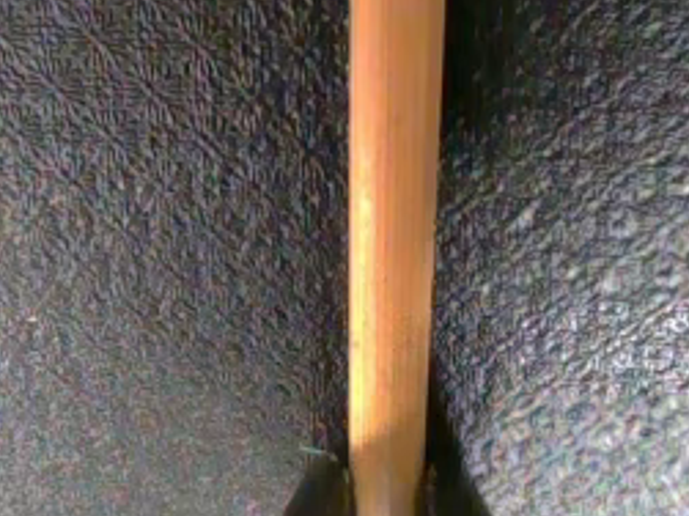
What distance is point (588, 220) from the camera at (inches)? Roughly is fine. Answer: Roughly 3 inches.
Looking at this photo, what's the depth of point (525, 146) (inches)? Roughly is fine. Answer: Roughly 3 inches.
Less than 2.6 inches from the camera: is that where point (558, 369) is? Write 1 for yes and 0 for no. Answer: 0
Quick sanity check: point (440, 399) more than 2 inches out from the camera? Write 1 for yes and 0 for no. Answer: 1
